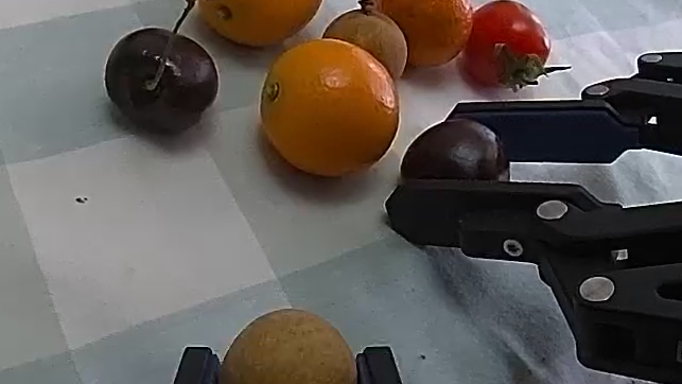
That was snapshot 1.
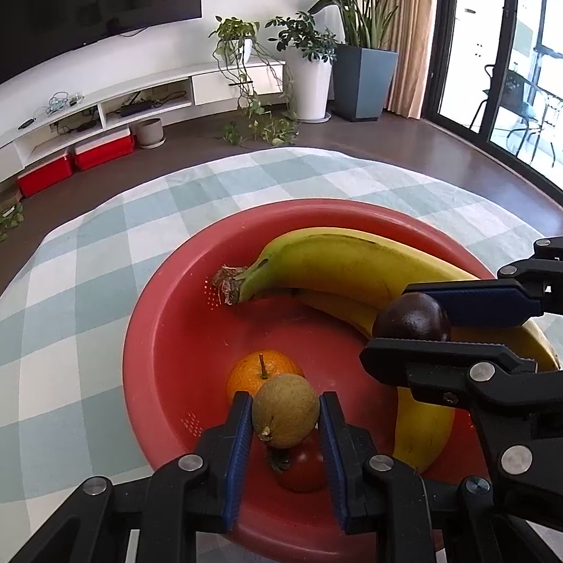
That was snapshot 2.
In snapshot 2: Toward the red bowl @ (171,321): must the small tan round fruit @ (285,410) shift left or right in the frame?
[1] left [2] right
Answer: 1
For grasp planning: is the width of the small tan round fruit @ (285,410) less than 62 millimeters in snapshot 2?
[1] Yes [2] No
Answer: 1
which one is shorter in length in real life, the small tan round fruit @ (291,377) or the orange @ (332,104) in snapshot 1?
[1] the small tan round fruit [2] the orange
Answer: 1
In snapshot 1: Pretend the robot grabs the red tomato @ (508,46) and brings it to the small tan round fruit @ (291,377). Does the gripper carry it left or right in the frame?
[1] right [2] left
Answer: 2
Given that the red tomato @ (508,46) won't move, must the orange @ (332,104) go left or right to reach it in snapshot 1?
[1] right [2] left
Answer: 1
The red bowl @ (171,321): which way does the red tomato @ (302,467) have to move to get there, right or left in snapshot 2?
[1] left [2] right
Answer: 1
